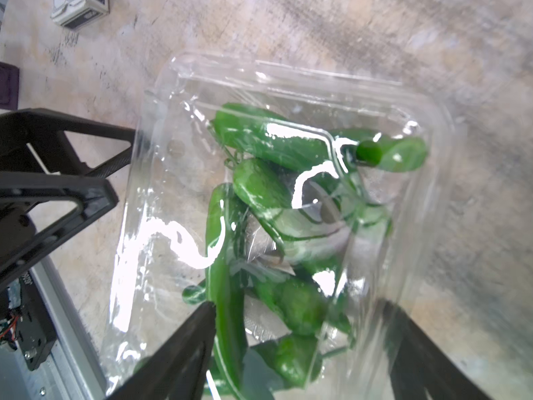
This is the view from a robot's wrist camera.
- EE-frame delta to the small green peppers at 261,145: left 1.9 centimetres, then up 5.4 centimetres, then forward 5.1 centimetres
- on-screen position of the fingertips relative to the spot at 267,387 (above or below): above
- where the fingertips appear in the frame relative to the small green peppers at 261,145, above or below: below
